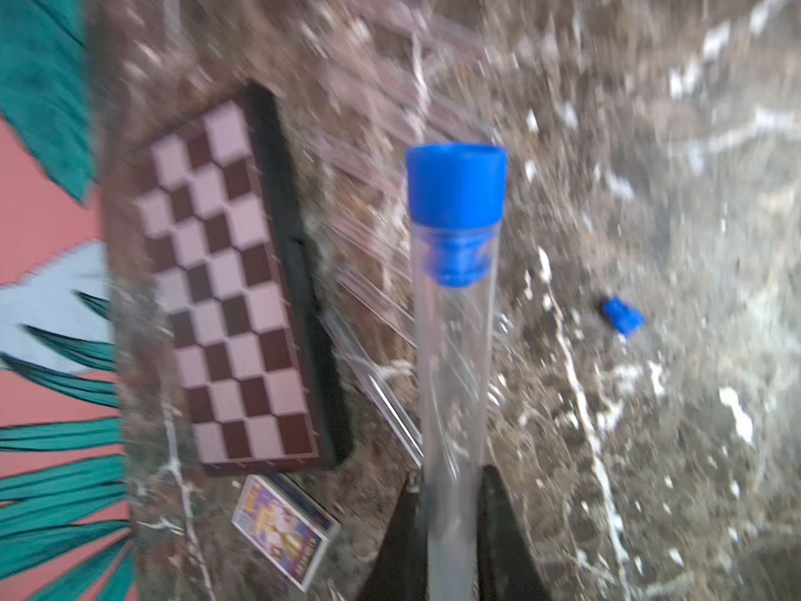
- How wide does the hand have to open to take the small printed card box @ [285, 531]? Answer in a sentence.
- The span of the small printed card box @ [285, 531] from edge to edge is 91 mm.
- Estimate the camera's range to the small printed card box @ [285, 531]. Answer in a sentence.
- The photo places the small printed card box @ [285, 531] at a depth of 288 mm.
